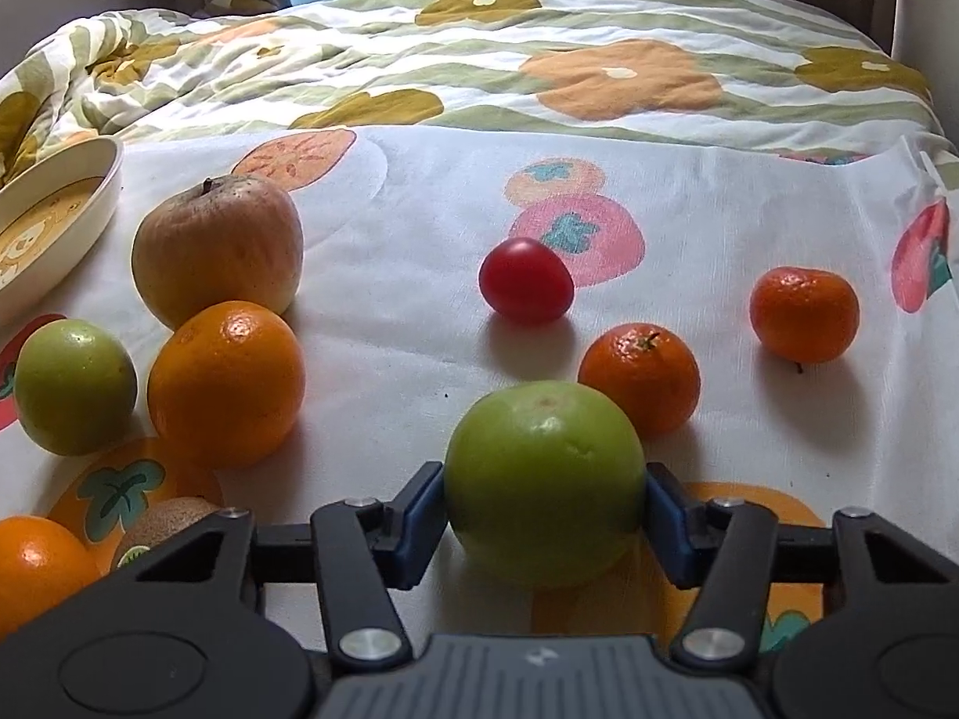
To get to the red tomato at (x=524, y=280), what vertical direction in the photo does the green apple need to move in? Answer: Up.
How must the green apple at (x=544, y=482) translate in the camera frame (left/right, up/down, forward/back) to arrive where the white fruit-print cloth at (x=415, y=231) is? Report lengths in inches. No need to be exact. Answer: Left 2 inches, up 3 inches, forward 6 inches.
For the red tomato at (x=524, y=280) to reach the green apple, which depth direction relative to the camera is needed: farther or closer? Answer: Closer.
